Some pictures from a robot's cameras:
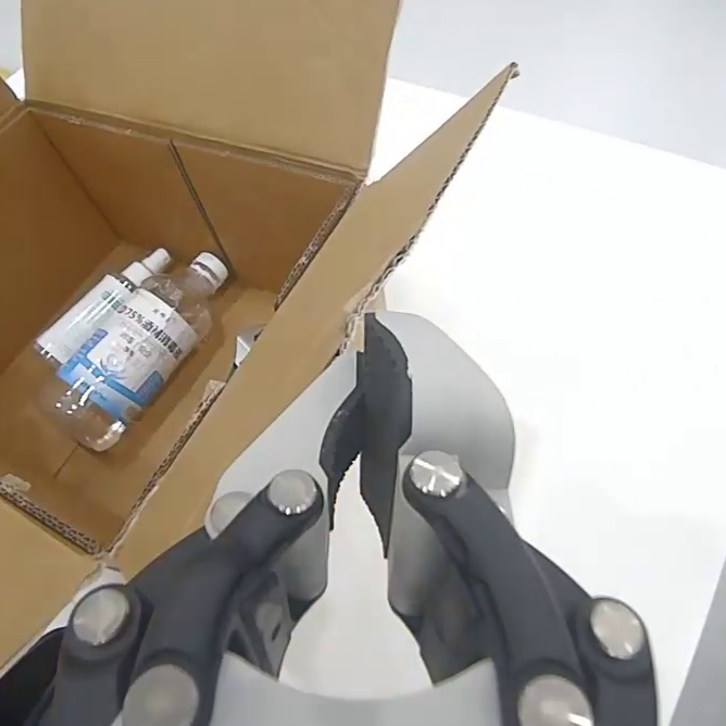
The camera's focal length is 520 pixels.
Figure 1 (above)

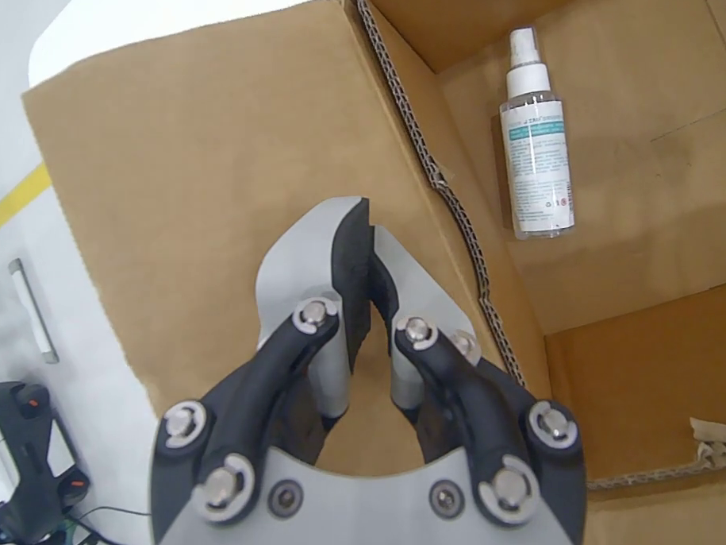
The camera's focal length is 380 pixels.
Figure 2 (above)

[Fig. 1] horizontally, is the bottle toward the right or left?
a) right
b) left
b

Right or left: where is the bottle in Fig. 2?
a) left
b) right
b

